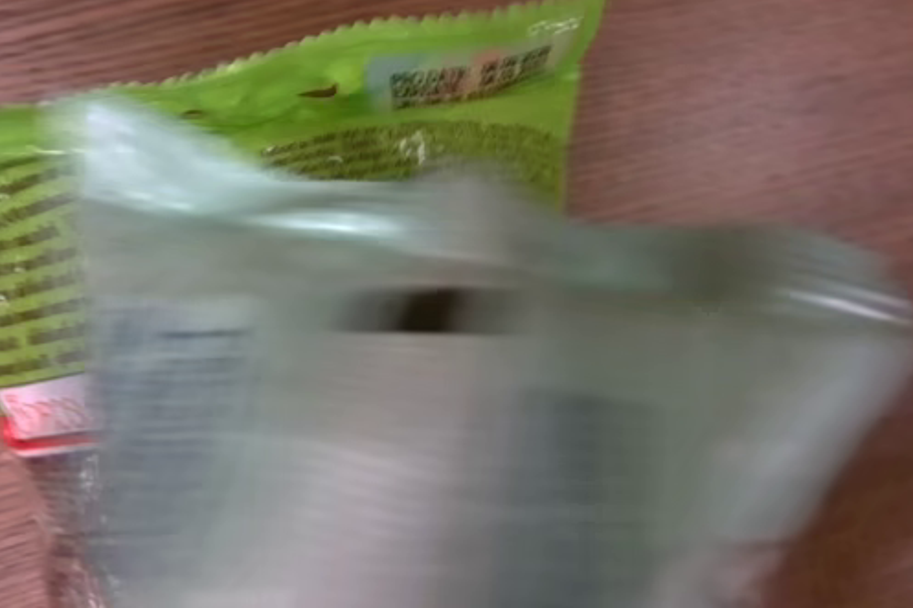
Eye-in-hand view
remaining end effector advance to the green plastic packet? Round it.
About 8 cm.
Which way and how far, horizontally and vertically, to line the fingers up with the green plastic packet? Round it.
1 cm to the left, then 5 cm up.
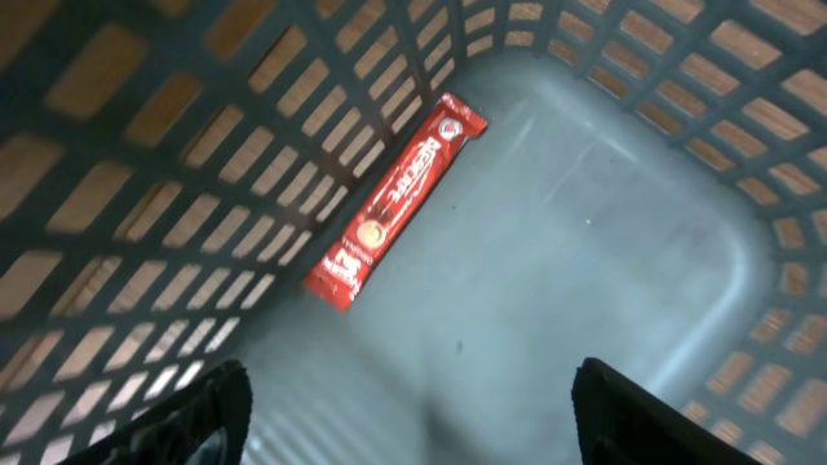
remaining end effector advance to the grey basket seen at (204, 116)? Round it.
About 7 cm.
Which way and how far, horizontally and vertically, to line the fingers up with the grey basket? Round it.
7 cm to the left, then 5 cm up.
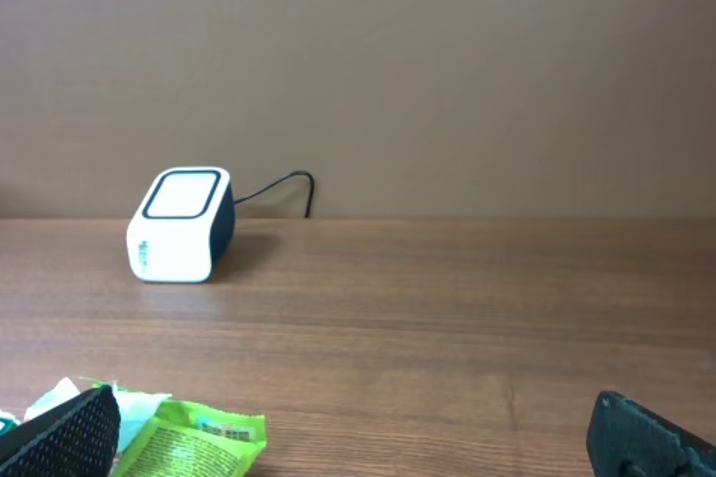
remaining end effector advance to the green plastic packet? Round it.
About 12 cm.
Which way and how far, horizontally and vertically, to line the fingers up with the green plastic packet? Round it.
9 cm to the left, then 15 cm down.
